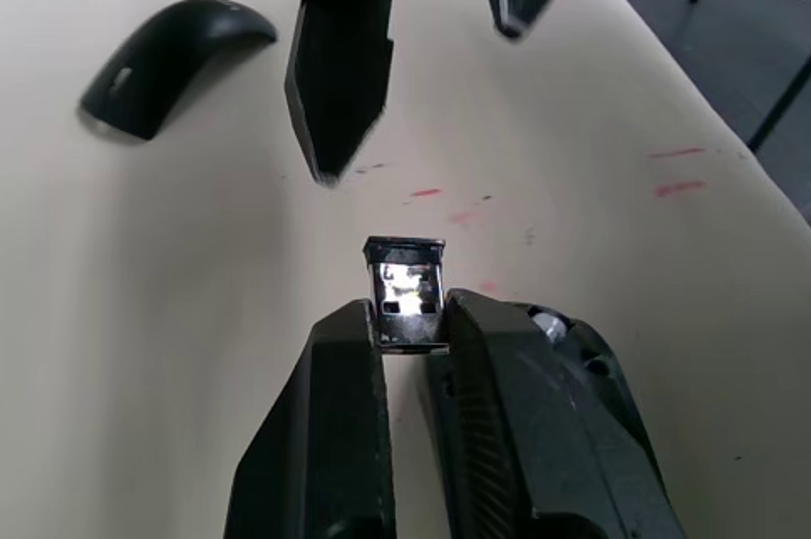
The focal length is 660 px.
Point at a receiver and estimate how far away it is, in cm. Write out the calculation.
Location: (408, 295)
Endpoints: (374, 294), (443, 294)
Size in the image = 443 - 374 = 69 px
Real size ≈ 1.1 cm
Depth = focal length × real size / size in the image = 660 × 1.1 / 69 = 10.5 cm
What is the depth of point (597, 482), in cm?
6.2
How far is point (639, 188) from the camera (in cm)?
26.5
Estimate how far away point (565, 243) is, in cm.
25.1
